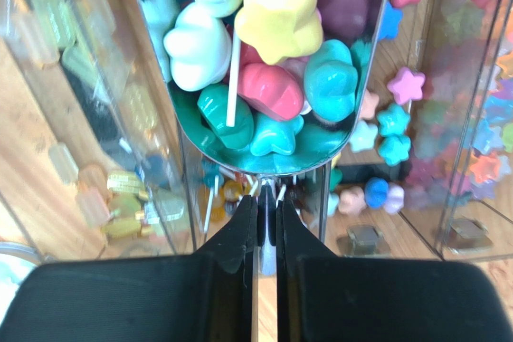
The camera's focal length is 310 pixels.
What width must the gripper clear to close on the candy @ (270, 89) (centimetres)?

1.6 centimetres

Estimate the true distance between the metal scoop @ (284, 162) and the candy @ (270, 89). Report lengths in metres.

0.028 metres

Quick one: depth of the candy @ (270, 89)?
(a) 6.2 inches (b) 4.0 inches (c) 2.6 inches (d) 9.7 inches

(b) 4.0 inches

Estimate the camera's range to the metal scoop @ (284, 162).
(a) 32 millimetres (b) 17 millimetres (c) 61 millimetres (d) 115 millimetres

(d) 115 millimetres

